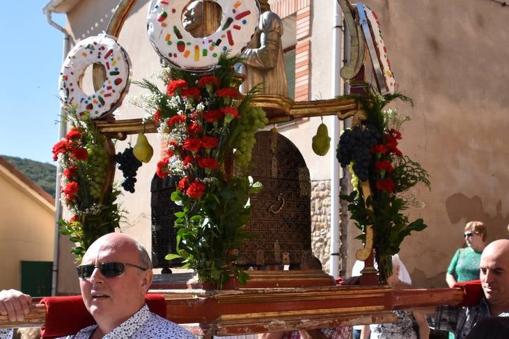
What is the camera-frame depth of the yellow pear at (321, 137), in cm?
441.8
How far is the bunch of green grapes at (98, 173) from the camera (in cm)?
456.2
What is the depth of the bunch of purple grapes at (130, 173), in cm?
460.2
